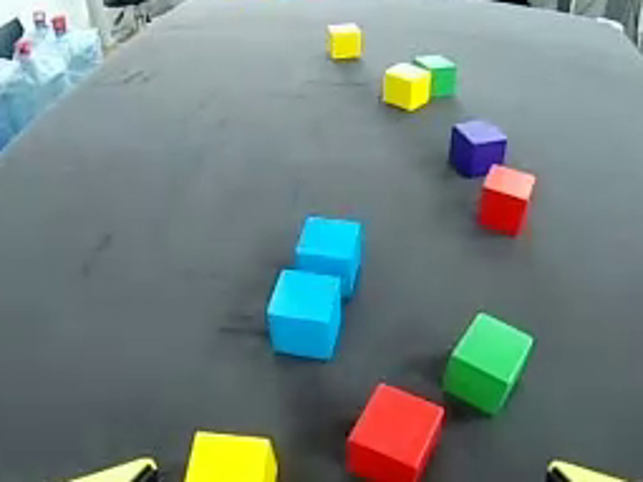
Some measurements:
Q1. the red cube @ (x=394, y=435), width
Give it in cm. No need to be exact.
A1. 3 cm

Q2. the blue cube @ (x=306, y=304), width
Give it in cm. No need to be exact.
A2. 3 cm

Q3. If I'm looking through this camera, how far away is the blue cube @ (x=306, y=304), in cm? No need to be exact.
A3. About 25 cm from the camera.

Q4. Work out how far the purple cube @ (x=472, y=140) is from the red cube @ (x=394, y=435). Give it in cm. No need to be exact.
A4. 24 cm or so.

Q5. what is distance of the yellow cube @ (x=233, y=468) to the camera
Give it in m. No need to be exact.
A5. Roughly 0.19 m from the viewpoint.

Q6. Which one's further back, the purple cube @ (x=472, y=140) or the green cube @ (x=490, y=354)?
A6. Probably the purple cube.

